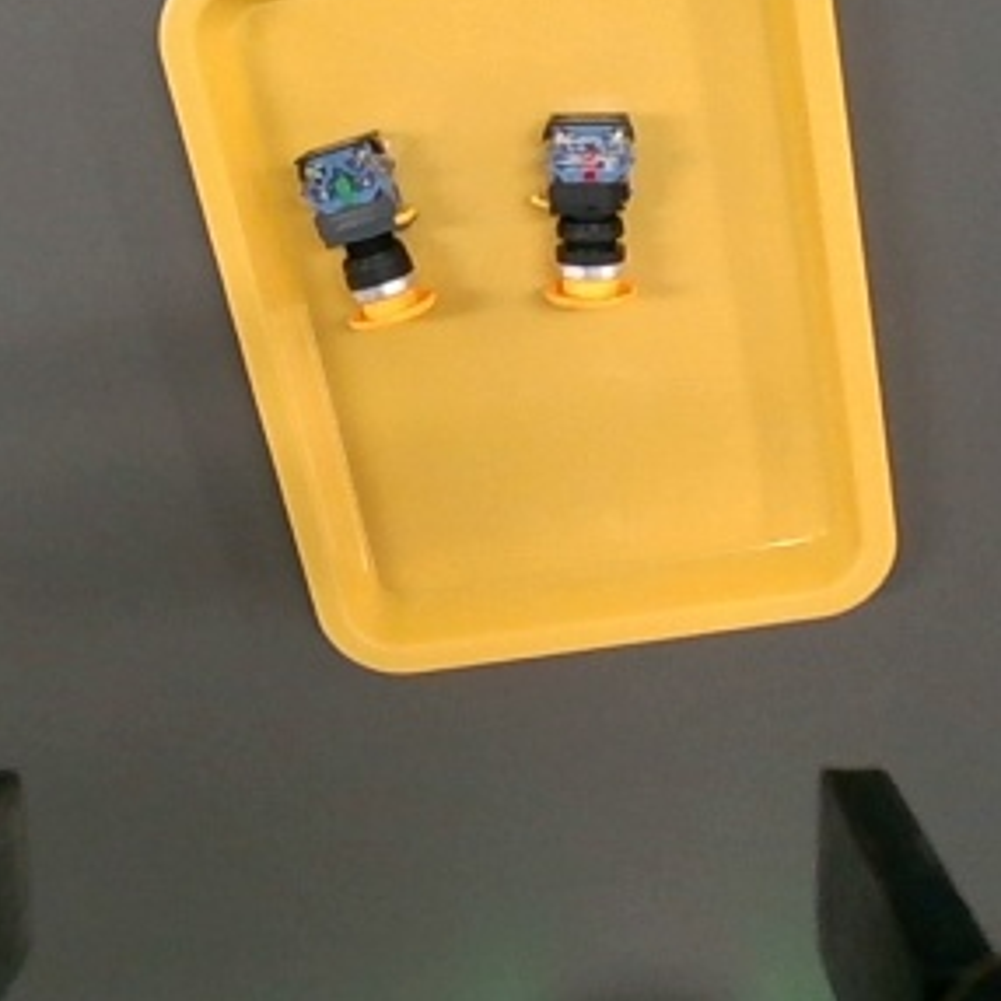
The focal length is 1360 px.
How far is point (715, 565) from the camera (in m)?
0.63
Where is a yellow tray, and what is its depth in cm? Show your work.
Position in the image: (519, 477)
Edge pixels: (236, 321), (854, 218)
Apparent span = sqrt((854 - 236)^2 + (321 - 218)^2) = 627 px
Actual span: about 26.4 cm
Distance from the camera = focal length * actual span / apparent span = 1360 * 26.4 / 627 = 57.3 cm
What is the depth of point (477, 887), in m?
0.71
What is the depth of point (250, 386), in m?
0.63
